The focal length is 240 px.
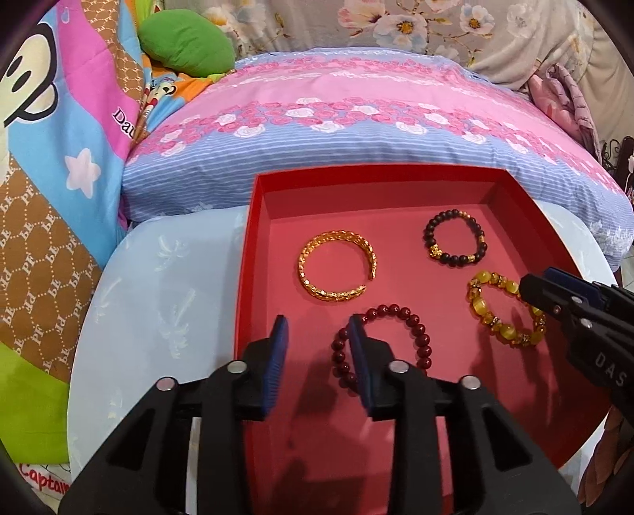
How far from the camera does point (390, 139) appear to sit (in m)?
0.232

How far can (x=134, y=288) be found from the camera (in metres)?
0.177

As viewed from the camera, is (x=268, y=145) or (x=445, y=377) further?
(x=268, y=145)

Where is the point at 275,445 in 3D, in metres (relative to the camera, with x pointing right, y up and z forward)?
(-0.024, -0.107, 0.107)

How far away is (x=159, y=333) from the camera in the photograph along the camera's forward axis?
151 mm

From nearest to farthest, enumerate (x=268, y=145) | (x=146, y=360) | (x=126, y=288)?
(x=146, y=360)
(x=126, y=288)
(x=268, y=145)

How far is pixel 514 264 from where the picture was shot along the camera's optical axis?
0.167 m

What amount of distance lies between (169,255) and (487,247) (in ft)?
0.955

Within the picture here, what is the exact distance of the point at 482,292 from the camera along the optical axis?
6.14 inches

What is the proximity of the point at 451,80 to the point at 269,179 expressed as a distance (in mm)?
704

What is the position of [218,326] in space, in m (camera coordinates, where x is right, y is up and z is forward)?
(-0.068, -0.048, 0.156)

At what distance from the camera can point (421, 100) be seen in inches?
12.96

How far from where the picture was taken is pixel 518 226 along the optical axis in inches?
6.75

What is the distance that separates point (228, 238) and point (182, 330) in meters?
0.089

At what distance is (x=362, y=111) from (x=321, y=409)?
33.3 centimetres

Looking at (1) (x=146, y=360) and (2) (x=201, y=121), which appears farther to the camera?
(2) (x=201, y=121)

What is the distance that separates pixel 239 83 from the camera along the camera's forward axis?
43.3 cm

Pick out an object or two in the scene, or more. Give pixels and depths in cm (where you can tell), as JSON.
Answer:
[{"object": "red tray", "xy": [253, 253], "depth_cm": 14.7}, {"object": "dark red bracelet", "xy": [412, 329]}]
